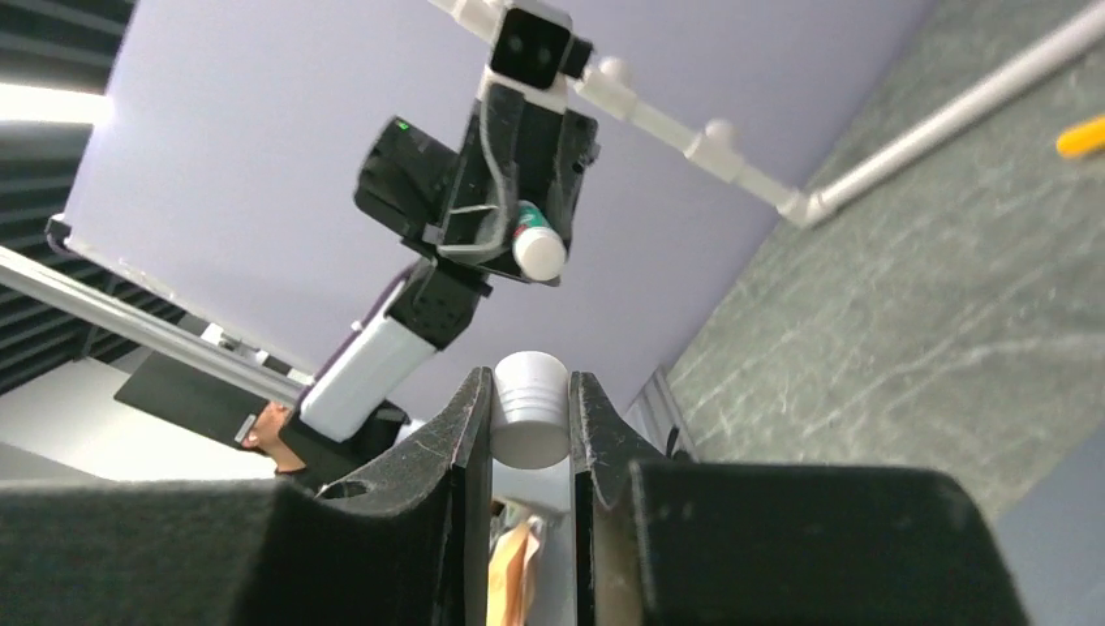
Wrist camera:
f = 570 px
I'm about to grab the small white cap at (538, 247). How wide is it? No need to be exact. Tell me briefly. It's about 21 millimetres across.
What's the camera depth reading for the small white cap at (538, 247)? No need to be exact. Tell me briefly. Maybe 226 millimetres.
